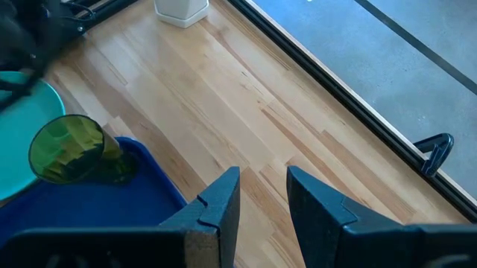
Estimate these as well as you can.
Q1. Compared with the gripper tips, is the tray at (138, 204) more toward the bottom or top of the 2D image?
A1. Bottom

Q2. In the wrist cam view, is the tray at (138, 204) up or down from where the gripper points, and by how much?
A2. 21.4 cm down

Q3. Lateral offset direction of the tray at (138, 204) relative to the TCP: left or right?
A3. Left

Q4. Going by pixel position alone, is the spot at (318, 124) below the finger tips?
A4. No

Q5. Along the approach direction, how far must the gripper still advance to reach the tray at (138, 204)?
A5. 26.7 cm

